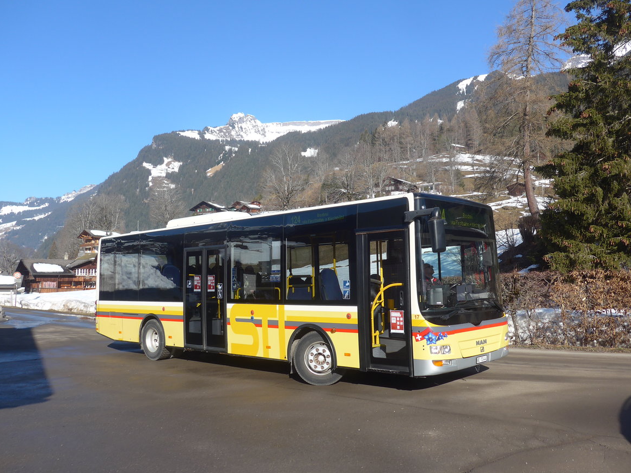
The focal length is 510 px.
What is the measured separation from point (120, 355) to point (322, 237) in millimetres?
8165

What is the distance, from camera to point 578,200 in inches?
649

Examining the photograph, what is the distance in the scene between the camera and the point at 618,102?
1672 cm

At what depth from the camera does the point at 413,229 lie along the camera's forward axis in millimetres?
7867

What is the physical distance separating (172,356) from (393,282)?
7657mm

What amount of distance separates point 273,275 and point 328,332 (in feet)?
5.79

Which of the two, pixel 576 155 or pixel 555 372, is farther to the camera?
pixel 576 155

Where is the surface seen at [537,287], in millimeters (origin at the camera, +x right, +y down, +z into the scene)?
(5560, 1281, 12839)

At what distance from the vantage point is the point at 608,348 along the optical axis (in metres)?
12.0

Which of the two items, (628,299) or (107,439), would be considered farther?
(628,299)

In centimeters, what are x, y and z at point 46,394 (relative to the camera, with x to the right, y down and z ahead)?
(-476, 279, 910)

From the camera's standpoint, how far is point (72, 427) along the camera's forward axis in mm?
6958

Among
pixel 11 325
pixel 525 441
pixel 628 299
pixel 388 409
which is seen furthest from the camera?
pixel 11 325

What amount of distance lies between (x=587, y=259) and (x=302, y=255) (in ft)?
36.2

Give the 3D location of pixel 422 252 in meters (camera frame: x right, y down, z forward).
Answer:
(1.61, 0.24, 7.77)

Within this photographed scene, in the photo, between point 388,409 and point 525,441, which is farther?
point 388,409

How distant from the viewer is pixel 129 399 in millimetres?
8598

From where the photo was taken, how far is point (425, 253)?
7793 millimetres

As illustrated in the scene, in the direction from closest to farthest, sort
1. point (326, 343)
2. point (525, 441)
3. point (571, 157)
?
1. point (525, 441)
2. point (326, 343)
3. point (571, 157)

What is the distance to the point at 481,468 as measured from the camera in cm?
492

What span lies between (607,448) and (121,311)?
39.2 ft

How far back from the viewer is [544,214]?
18.0 m

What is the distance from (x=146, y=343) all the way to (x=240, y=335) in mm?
3901
